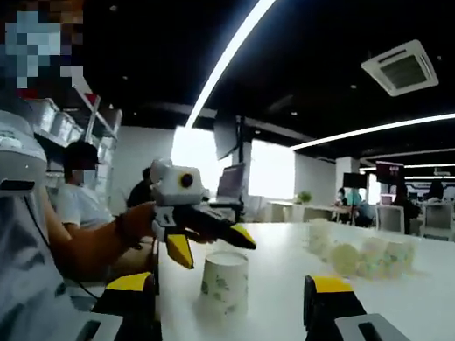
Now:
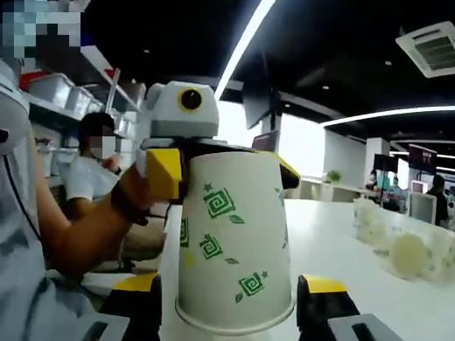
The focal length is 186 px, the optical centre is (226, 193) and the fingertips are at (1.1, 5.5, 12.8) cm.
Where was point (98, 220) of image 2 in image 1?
[98, 244]
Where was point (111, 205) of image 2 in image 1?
[114, 231]
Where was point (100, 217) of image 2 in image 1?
[100, 241]
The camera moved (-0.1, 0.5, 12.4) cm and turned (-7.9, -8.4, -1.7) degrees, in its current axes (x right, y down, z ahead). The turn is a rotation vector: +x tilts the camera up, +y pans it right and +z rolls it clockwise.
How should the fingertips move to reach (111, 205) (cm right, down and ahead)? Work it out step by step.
Same point in image 1: (114, 231)
Lens distortion: too large to triangulate
Estimated depth ≈ 26.8 cm
Right of the camera ≈ -19.2 cm
Down from the camera ≈ 2.0 cm
Offset = (right, down, depth) − fingertips = (-19.2, 2.0, 26.8) − (1.1, 5.5, 12.8) = (-20.3, -3.5, 14.0) cm
Would closing now pinch that exact spot? no
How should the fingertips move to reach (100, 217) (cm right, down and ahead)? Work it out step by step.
Same point in image 1: (100, 241)
Lens distortion: too large to triangulate
Estimated depth ≈ 26.1 cm
Right of the camera ≈ -21.4 cm
Down from the camera ≈ 4.1 cm
Offset = (right, down, depth) − fingertips = (-21.4, 4.1, 26.1) − (1.1, 5.5, 12.8) = (-22.5, -1.4, 13.3) cm
Would closing now pinch that exact spot? no
